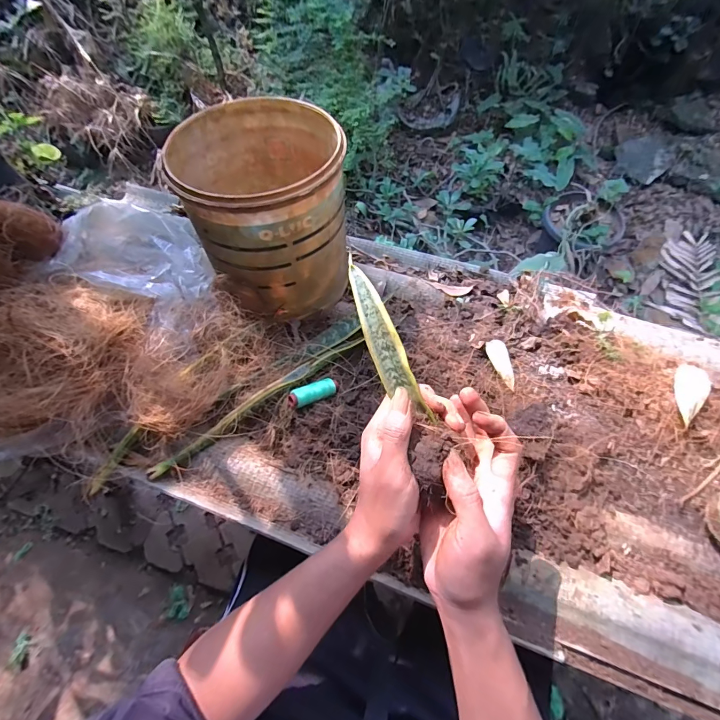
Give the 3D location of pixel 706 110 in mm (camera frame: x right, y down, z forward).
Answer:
(1786, -1284, 1949)

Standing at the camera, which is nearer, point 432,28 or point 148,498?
point 148,498

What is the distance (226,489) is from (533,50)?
108.17 inches

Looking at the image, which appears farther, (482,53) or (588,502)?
(482,53)

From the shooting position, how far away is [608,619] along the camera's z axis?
0.332 m

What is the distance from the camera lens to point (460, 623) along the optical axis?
26.1 centimetres

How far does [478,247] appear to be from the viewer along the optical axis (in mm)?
1834

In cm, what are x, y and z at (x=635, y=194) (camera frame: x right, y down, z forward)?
(143.2, -86.1, 196.3)

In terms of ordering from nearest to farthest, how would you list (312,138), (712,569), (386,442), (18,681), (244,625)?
(386,442), (244,625), (712,569), (312,138), (18,681)

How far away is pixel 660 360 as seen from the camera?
41.1 centimetres

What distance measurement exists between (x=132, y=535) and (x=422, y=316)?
1.023 m

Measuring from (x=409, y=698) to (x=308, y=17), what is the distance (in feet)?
7.218

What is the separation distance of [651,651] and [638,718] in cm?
80.7

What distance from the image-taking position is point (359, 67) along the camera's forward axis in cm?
164.9

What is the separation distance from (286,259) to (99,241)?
35.5 cm

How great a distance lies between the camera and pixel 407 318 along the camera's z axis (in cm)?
49.4

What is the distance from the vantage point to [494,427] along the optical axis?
26.0cm

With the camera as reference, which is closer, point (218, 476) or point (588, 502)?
point (588, 502)

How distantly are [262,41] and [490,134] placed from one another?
1444 millimetres

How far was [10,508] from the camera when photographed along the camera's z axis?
1.072 metres

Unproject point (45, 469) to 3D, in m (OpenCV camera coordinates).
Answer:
(-0.938, 0.327, 1.127)

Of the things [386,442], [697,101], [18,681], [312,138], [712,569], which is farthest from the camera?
[697,101]

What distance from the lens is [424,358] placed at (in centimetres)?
45.1
